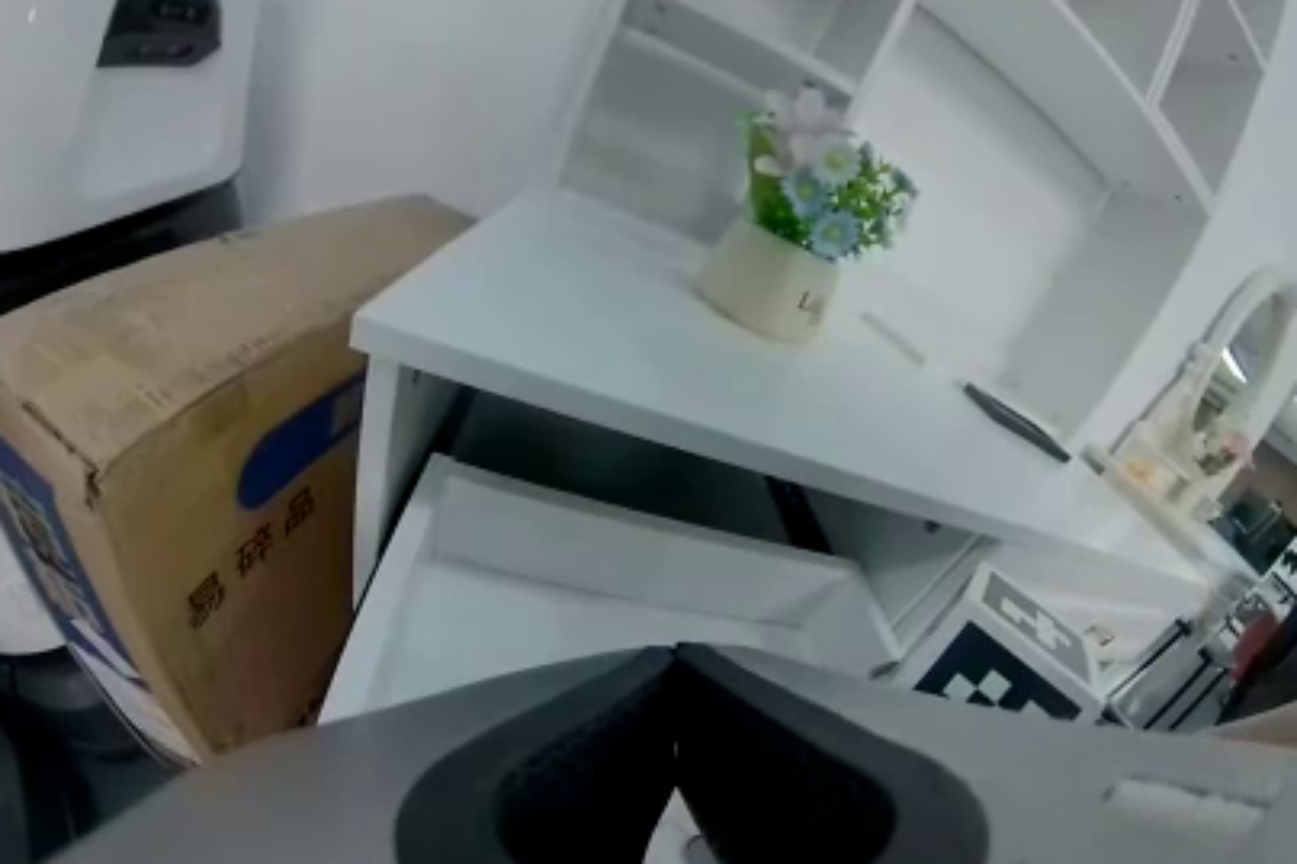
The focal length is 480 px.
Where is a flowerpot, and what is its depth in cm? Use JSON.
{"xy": [778, 281], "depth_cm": 37.8}
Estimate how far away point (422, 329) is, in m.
0.18
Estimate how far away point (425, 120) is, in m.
0.62
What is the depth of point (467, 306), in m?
0.22
